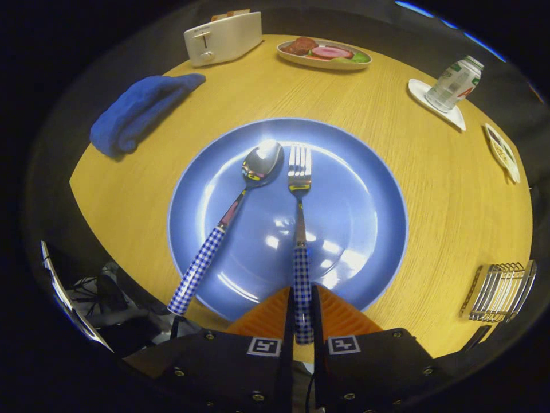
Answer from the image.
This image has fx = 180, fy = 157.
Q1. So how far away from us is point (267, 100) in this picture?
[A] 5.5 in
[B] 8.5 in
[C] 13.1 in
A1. B

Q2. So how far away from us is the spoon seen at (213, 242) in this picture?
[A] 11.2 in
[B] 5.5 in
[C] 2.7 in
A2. B

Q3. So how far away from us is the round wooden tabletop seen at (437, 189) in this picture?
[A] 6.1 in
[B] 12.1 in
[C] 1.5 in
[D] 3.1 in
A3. A

